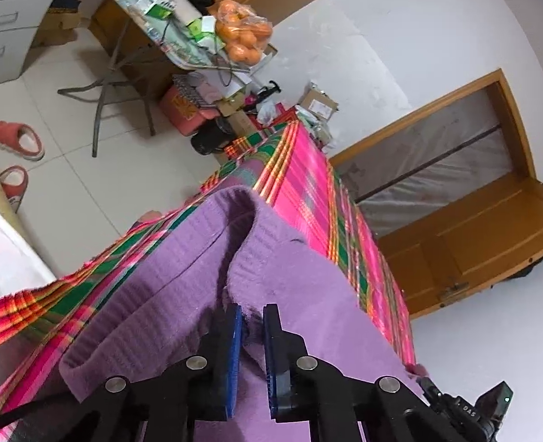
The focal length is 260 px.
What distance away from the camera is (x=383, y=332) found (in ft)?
1.46

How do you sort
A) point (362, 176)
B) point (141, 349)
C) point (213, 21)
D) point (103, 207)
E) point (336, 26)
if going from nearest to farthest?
point (141, 349) < point (213, 21) < point (103, 207) < point (336, 26) < point (362, 176)

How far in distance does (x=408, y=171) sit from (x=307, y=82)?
1033 mm

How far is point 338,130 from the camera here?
64.55 inches

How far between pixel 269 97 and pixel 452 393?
1.98 metres

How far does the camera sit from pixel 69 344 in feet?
0.26

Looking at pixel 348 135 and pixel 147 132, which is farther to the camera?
pixel 348 135

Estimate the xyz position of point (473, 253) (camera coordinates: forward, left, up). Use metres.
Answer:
(1.211, -1.189, -0.159)

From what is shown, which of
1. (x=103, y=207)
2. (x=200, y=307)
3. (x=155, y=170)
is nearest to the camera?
(x=200, y=307)

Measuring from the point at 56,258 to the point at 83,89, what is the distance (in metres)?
0.76

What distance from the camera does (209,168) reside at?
1.49 metres

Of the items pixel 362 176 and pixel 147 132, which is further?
pixel 362 176

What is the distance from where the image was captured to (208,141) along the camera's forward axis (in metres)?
1.43

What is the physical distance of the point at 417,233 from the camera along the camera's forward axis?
183.3 cm

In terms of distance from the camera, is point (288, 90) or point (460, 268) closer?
point (460, 268)

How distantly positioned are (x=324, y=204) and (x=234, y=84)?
1.24 metres

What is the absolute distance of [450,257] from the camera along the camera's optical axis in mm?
1327

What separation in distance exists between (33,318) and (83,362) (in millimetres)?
92

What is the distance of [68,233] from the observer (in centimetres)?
66.7

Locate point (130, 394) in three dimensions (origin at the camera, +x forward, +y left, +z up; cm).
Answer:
(5.4, 3.9, -4.8)

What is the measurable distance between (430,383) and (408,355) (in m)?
0.37

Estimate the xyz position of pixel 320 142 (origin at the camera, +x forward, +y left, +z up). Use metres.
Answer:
(1.499, -0.288, 0.466)

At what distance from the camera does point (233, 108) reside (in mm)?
1453
